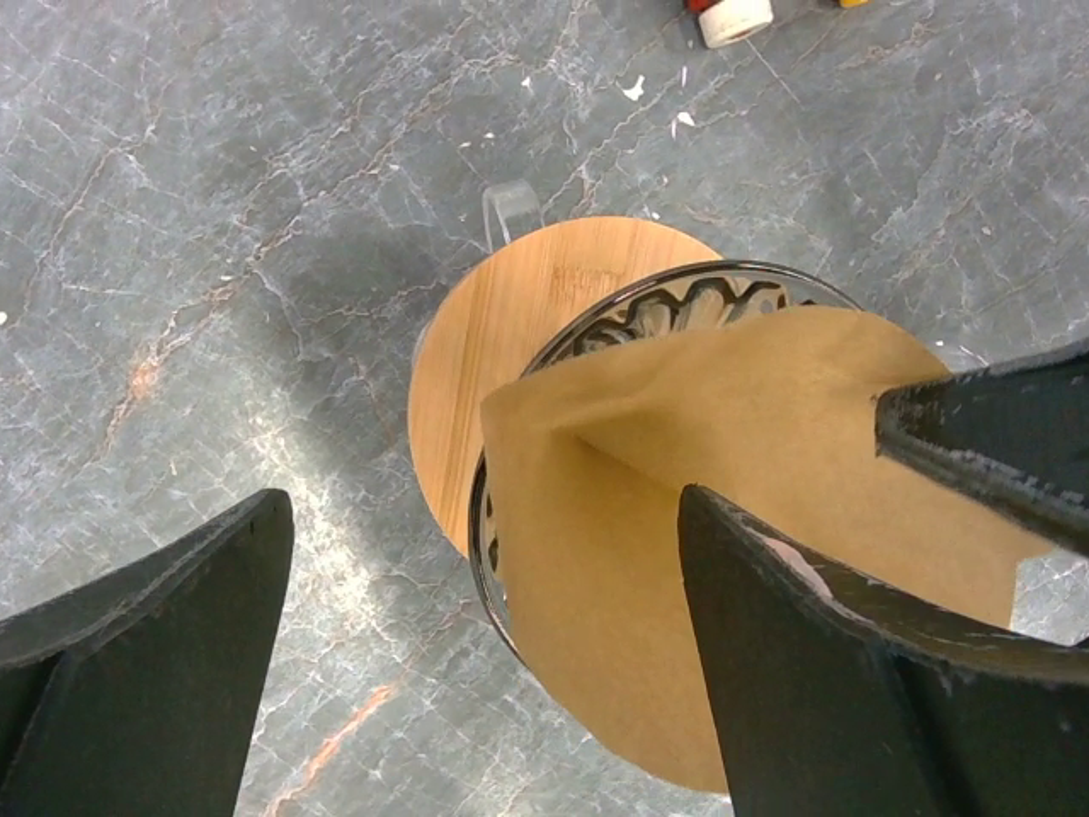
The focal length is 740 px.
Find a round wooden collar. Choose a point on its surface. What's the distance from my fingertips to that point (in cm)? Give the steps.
Where the fingertips would meet: at (481, 503), depth ≈ 14.9 cm
Round wooden collar: at (577, 259), depth ≈ 21.6 cm
Forward = object depth − fingertip depth = 21.6 − 14.9 = 6.7 cm
Right of the fingertips ≈ 2.7 cm
Down from the fingertips ≈ -6.3 cm
Total distance = √(forward² + right² + down²) = √(6.7² + 2.7² + (-6.3)²) = 9.6 cm
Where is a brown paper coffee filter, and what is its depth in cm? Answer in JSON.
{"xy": [732, 409], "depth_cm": 14.1}
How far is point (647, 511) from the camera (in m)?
0.159
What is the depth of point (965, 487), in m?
0.115
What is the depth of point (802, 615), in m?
0.089
